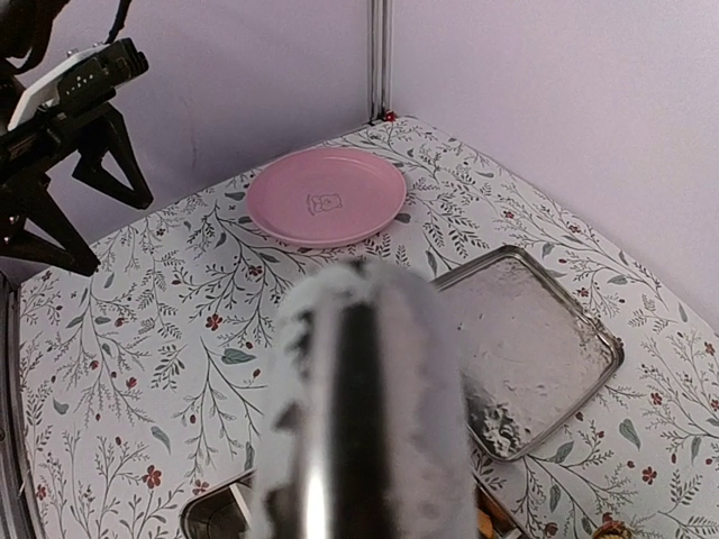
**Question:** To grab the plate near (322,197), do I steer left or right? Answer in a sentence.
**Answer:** It's left for the plate near (322,197).

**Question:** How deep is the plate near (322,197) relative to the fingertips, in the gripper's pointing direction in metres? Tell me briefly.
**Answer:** About 0.414m, forward only.

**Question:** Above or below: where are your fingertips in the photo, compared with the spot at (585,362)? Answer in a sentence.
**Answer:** The fingertips appear below the spot at (585,362) in the photo.

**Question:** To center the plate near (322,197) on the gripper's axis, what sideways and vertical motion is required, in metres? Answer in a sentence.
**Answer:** Go 0.048m left and 0.038m down.

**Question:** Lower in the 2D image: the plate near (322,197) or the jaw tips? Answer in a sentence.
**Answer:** In the 2D image, the jaw tips appear lower than the plate near (322,197).

